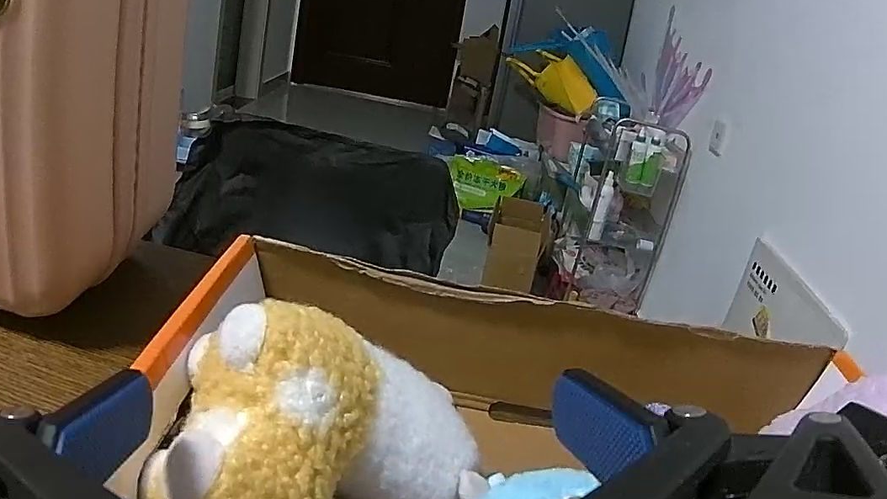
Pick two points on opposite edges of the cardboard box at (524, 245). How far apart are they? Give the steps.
Real size ≈ 18.5 cm
Endpoints: (489, 241), (546, 249)
Apparent size = √((546 - 489)² + (249 - 241)²) = 58 px
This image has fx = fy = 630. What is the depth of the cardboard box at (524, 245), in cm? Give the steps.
Distance from the camera = focal length × real size / apparent size = 630 × 18.5 / 58 = 200.9 cm
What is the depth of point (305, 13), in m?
4.50
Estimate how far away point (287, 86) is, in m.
4.58
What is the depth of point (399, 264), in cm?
107.6
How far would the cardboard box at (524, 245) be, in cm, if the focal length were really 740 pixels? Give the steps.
Distance from the camera = focal length × real size / apparent size = 740 × 18.5 / 58 = 236.0 cm
